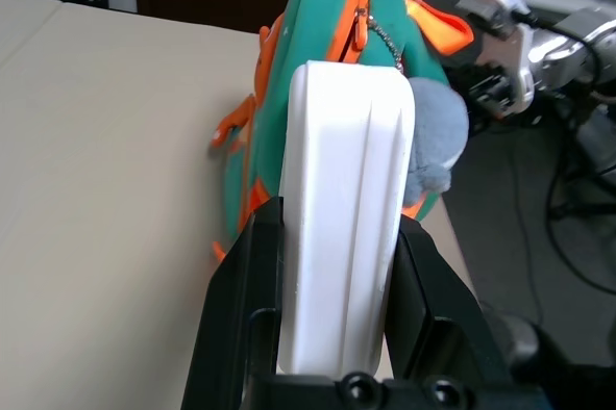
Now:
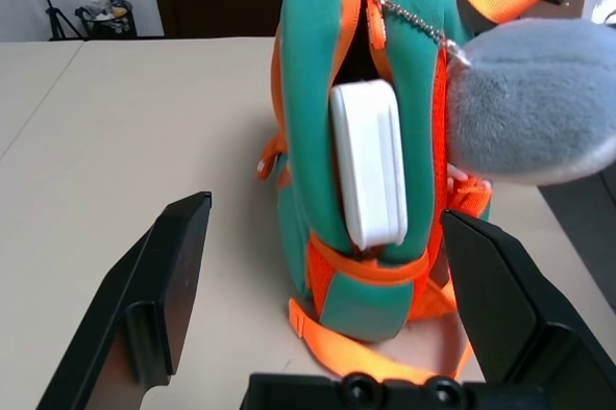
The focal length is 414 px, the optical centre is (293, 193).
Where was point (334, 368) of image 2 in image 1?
hidden
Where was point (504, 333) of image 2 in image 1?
on the gripper
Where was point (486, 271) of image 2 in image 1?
on the gripper
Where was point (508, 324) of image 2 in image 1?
on the gripper
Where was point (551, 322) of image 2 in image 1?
on the gripper
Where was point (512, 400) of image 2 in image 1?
on the gripper
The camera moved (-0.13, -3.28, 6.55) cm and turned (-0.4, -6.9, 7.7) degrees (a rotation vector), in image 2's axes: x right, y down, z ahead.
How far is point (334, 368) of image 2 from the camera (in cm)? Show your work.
Same point in image 1: hidden, so can't triangulate
Depth by eye ≈ 27.4 cm
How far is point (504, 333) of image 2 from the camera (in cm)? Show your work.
Same point in image 1: it moves with the camera, so can't triangulate
Depth by eye ≈ 8.9 cm
